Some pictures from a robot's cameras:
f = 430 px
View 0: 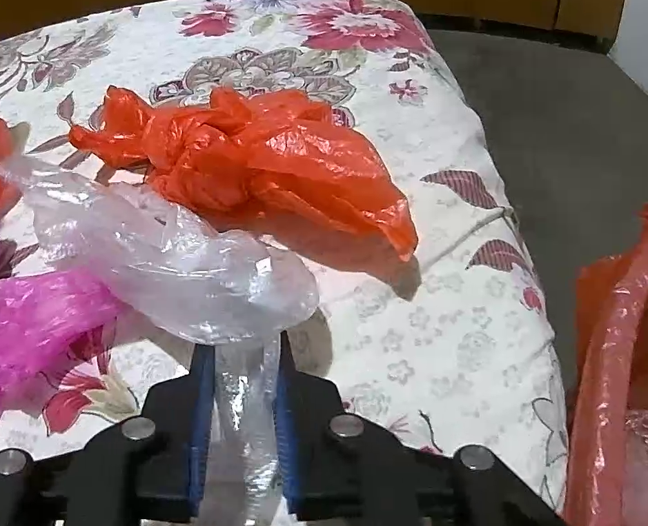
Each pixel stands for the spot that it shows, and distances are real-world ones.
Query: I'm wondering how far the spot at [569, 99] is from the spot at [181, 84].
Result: 1428 millimeters
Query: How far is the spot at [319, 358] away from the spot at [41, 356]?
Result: 93 millimeters
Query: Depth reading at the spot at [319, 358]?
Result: 133 millimeters
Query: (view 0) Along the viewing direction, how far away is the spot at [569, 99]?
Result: 1214 millimeters
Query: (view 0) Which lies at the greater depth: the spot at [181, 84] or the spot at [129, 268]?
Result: the spot at [181, 84]
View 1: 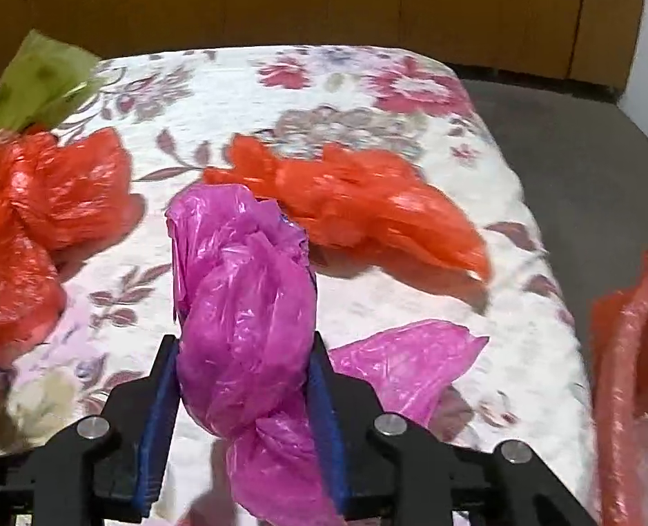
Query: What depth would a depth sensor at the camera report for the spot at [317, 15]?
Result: 1415 millimeters
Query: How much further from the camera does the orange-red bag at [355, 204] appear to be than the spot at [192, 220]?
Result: 78 millimeters
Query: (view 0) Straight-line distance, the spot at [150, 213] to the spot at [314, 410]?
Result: 81 millimeters
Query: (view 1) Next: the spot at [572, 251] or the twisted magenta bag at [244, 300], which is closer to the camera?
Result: the twisted magenta bag at [244, 300]
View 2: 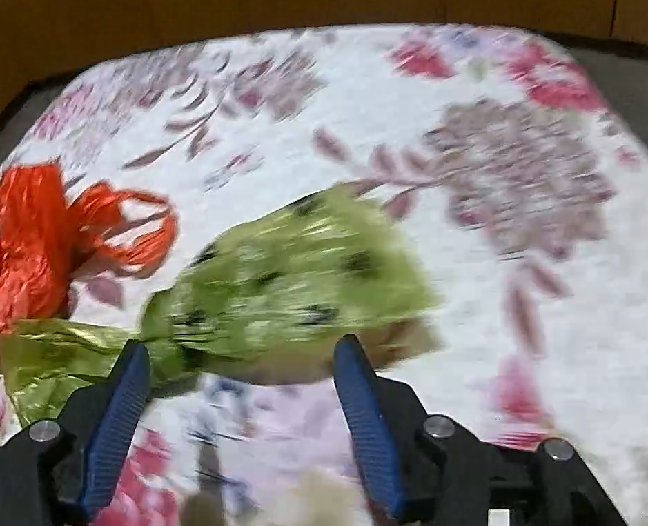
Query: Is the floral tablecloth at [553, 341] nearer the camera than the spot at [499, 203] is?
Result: yes
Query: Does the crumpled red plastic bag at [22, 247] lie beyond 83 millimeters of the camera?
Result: yes
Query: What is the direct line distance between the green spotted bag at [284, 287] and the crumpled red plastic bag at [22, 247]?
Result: 142 millimeters
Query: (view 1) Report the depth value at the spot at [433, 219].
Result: 190 millimeters
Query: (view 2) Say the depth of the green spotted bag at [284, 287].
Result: 174 millimeters
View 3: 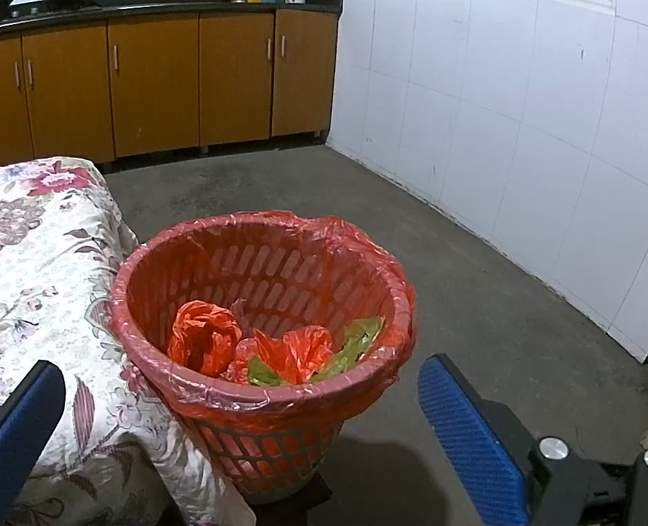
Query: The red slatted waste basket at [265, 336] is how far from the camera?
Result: 433 millimeters
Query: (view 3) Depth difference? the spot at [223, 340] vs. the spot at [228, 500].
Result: 129 millimeters
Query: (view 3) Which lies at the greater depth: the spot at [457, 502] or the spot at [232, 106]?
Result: the spot at [232, 106]
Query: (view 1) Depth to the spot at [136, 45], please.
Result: 1454 millimeters
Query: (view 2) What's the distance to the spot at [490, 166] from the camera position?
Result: 247 millimeters
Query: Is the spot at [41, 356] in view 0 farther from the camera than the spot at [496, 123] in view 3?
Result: no
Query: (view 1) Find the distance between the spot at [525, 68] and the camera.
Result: 1546 millimeters
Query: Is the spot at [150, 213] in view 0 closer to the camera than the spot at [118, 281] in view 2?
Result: yes
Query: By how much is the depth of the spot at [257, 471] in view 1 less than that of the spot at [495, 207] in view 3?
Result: 1435 millimeters
